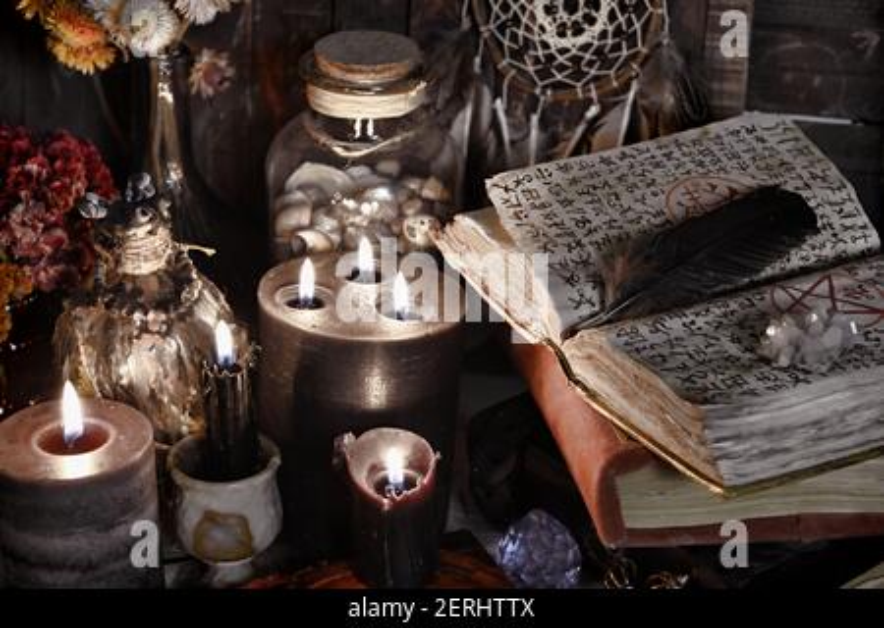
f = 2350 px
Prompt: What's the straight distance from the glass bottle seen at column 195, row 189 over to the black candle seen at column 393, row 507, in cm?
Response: ~30.1 cm

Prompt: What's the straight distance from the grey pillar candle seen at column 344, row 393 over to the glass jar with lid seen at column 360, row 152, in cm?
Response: ~16.4 cm

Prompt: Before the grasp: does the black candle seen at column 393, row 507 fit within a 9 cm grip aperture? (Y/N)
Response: Y

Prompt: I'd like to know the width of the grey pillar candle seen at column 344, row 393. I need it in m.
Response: About 0.096 m across.

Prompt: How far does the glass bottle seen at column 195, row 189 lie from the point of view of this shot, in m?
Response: 1.317 m or so.

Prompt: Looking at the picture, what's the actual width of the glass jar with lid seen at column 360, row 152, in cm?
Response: 11.8 cm, roughly.

